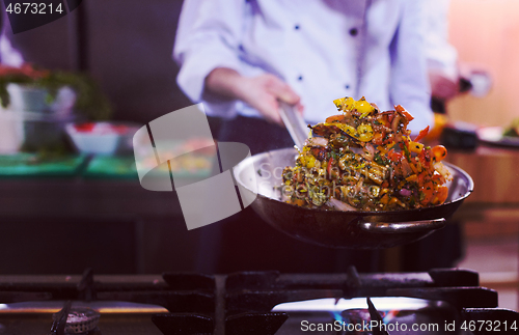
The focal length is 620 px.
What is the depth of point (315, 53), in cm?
131.0
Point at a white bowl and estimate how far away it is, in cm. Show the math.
Location: (103, 137)
Edge pixels: (66, 133), (132, 138)
Apparent size = √((132 − 66)² + (138 − 133)²) = 66 px
Real size ≈ 18.3 cm
Distance from the camera = focal length × real size ÷ apparent size = 620 × 18.3 ÷ 66 = 171.9 cm
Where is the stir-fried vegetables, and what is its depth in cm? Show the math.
Location: (366, 162)
Edge pixels: (285, 168), (447, 170)
Apparent size = √((447 − 285)² + (170 − 168)²) = 162 px
Real size ≈ 22.4 cm
Distance from the camera = focal length × real size ÷ apparent size = 620 × 22.4 ÷ 162 = 85.7 cm
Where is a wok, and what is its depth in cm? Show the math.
Location: (342, 221)
Edge pixels: (240, 188), (443, 223)
Apparent size = √((443 − 240)² + (223 − 188)²) = 206 px
Real size ≈ 28.2 cm
Distance from the camera = focal length × real size ÷ apparent size = 620 × 28.2 ÷ 206 = 84.9 cm
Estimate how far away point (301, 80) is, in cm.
130.2
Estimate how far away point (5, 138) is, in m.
1.71
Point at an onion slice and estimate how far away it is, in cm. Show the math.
Location: (340, 204)
Edge pixels: (328, 200), (356, 210)
Apparent size = √((356 − 328)² + (210 − 200)²) = 30 px
Real size ≈ 4.0 cm
Distance from the camera = focal length × real size ÷ apparent size = 620 × 4.0 ÷ 30 = 82.7 cm
